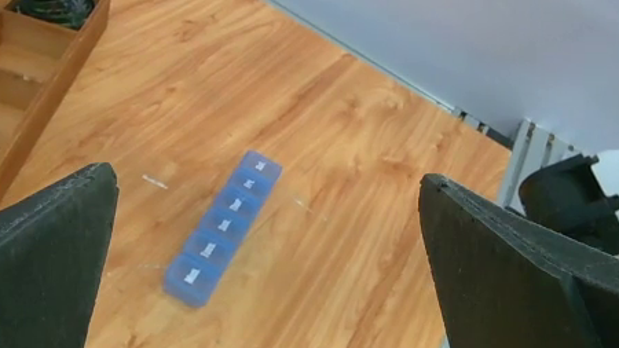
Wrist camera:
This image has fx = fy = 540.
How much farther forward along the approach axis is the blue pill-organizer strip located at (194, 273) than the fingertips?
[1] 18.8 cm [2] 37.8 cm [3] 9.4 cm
[3] 9.4 cm
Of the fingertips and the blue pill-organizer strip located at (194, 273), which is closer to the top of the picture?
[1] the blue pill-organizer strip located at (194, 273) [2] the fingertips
[2] the fingertips
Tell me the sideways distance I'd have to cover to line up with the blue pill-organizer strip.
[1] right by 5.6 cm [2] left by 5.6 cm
[2] left by 5.6 cm
